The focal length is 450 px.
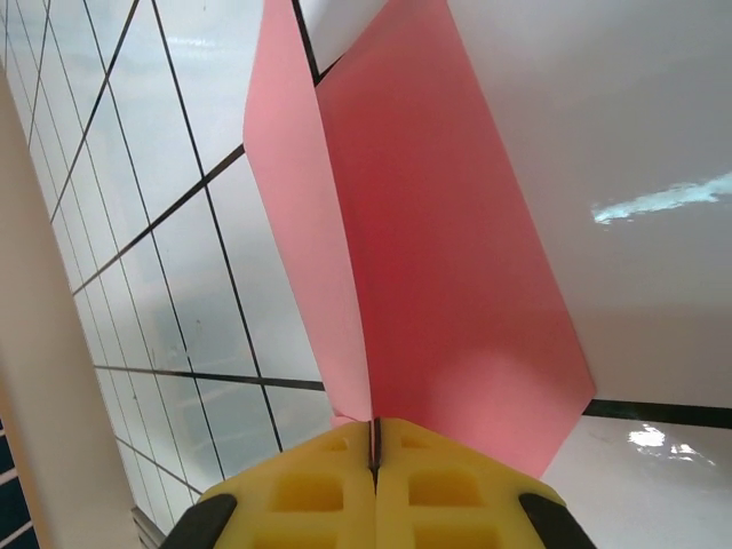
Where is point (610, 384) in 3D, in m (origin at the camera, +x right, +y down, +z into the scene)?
(0.051, 0.022, 0.094)

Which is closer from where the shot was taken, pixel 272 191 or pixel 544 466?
pixel 544 466

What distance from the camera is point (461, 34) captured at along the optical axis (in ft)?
0.330

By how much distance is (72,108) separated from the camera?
1.214ft

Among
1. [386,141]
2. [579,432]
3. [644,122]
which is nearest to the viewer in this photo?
[644,122]

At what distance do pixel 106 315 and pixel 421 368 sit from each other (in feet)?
1.427

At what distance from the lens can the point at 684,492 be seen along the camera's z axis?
8.8 cm

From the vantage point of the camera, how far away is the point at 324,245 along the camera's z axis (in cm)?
15.6

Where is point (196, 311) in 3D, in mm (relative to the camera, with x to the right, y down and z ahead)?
(-99, 19, 264)

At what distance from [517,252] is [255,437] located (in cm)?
19.2

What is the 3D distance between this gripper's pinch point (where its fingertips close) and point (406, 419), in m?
0.052

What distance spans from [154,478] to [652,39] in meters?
0.544

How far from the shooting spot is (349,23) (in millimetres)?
124

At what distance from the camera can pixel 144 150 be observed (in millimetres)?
266

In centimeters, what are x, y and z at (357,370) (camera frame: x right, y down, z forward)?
(-0.3, 3.2, 15.9)

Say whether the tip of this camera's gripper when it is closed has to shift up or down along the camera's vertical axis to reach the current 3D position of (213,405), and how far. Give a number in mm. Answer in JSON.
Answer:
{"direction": "down", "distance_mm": 44}

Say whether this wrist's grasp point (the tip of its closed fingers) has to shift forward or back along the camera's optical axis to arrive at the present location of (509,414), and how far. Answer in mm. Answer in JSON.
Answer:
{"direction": "forward", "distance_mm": 20}

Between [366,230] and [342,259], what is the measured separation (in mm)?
17

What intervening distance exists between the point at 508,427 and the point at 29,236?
2.357 feet

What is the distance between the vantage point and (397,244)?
0.128m

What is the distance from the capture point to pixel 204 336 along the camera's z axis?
26.4 centimetres

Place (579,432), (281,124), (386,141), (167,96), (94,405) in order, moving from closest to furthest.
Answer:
(579,432) < (386,141) < (281,124) < (167,96) < (94,405)

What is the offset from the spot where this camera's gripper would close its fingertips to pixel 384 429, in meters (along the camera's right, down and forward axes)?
(0.002, -0.007, -0.009)

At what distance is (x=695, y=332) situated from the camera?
0.081 meters

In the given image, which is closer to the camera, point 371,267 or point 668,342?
point 668,342

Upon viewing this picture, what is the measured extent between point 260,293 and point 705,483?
16.3cm
